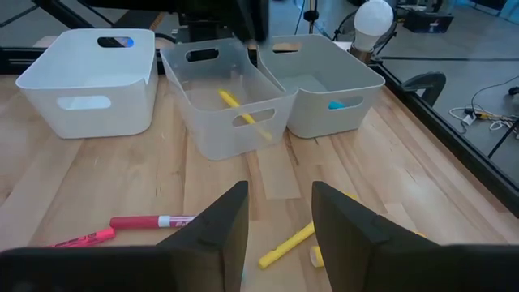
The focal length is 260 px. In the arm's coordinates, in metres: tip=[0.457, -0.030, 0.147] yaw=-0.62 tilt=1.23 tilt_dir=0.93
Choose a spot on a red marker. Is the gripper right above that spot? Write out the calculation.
Red marker: pixel (165, 221)
Where the gripper would land: below the image
Gap right in the image ≈ -0.093 m
Gap up in the image ≈ 0.080 m
Image right, in the arm's axes = (cos(yaw), sin(yaw)) = (cos(-0.62), sin(-0.62)) = (0.814, -0.581)
Image up, in the arm's axes = (-sin(yaw), cos(yaw)) = (0.581, 0.814)
Move = gap right * image right + gap up * image up = -0.093 * (0.814, -0.581) + 0.080 * (0.581, 0.814) = (-0.029, 0.119) m
New position = tip + move = (0.457, -0.030) + (-0.029, 0.119) = (0.428, 0.089) m
Distance to move = sqrt((-0.029)^2 + 0.119^2) = 0.122 m
Lined up (within 0.02 m)? 0.122 >= 0.02, so no
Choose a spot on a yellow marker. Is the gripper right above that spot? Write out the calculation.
Yellow marker: pixel (229, 100)
Where the gripper would land: below the image
Gap right in the image ≈ -0.048 m
Gap up in the image ≈ 0.308 m
Image right, in the arm's axes = (cos(yaw), sin(yaw)) = (cos(-0.62), sin(-0.62)) = (0.814, -0.581)
Image up, in the arm's axes = (-sin(yaw), cos(yaw)) = (0.581, 0.814)
Move = gap right * image right + gap up * image up = -0.048 * (0.814, -0.581) + 0.308 * (0.581, 0.814) = (0.140, 0.279) m
New position = tip + move = (0.457, -0.030) + (0.140, 0.279) = (0.597, 0.249) m
Distance to move = sqrt(0.140^2 + 0.279^2) = 0.312 m
Lined up (within 0.02 m)? 0.312 >= 0.02, so no
